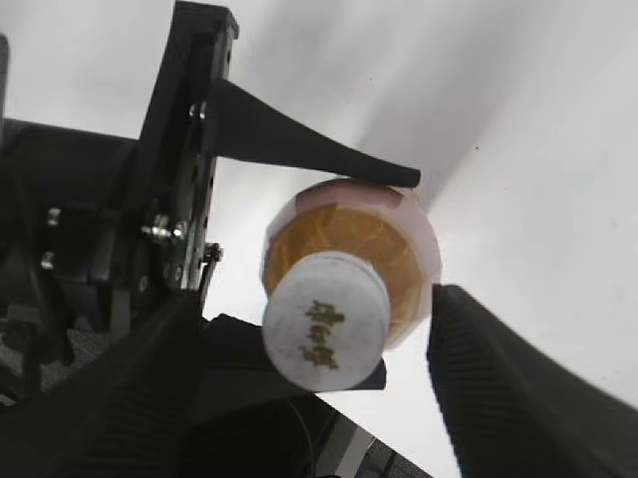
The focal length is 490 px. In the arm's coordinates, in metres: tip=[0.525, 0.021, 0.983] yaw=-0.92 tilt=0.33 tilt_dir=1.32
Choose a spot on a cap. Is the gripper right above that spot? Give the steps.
Cap: pixel (326, 321)
Spot straight below the gripper: (316, 322)
Gap right in the image ≈ 0.004 m
Gap up in the image ≈ 0.004 m
Image right, in the arm's axes = (cos(yaw), sin(yaw)) = (cos(-0.92), sin(-0.92)) = (0.606, -0.796)
Image up, in the arm's axes = (-sin(yaw), cos(yaw)) = (0.796, 0.606)
Move = gap right × image right + gap up × image up = 0.004 × (0.606, -0.796) + 0.004 × (0.796, 0.606) = (0.006, -0.001) m
Goal = tip + move = (0.525, 0.021) + (0.006, -0.001) = (0.531, 0.020) m
Length of the move = √(0.006² + (-0.001)²) = 0.006 m
Lined up (within 0.02 m)? 0.006 < 0.02, so yes
